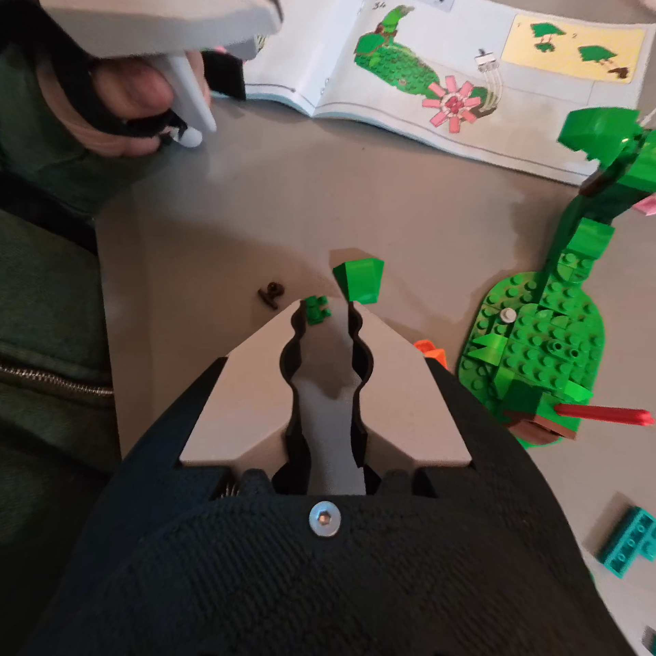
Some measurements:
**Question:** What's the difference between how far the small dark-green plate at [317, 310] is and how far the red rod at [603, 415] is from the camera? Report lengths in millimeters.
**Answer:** Around 71 mm.

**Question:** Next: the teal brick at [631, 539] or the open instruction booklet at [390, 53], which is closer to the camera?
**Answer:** The teal brick.

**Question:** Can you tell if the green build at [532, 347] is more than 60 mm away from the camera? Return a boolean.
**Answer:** True

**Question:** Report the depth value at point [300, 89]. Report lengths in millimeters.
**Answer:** Around 188 mm.

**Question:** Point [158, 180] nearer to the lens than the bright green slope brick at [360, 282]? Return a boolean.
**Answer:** False

